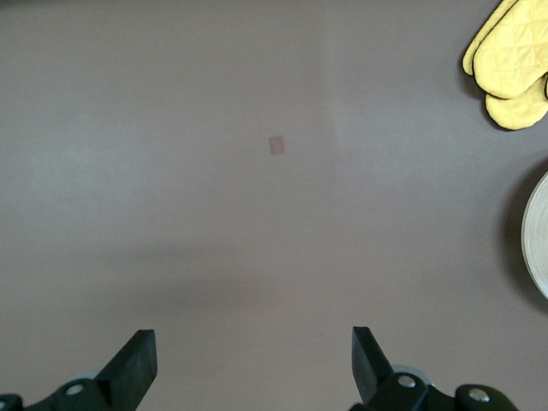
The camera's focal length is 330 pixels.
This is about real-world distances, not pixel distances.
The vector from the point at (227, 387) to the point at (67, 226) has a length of 407 mm.
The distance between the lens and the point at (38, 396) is 608 mm.
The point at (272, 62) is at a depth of 555 mm.
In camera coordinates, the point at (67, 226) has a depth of 587 mm.
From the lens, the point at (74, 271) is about 592 mm away.
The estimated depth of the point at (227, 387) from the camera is 593 mm.
